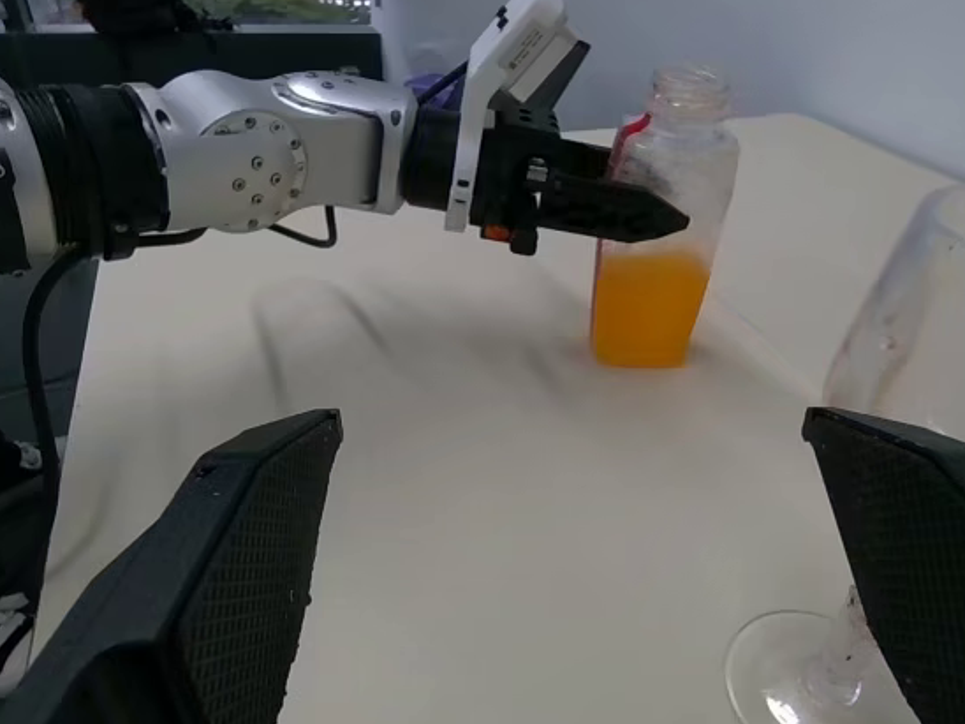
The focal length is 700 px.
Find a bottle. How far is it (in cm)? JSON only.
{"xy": [678, 152], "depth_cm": 32.1}
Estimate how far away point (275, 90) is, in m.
0.305
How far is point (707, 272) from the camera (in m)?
0.370
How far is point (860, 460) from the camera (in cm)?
9.0
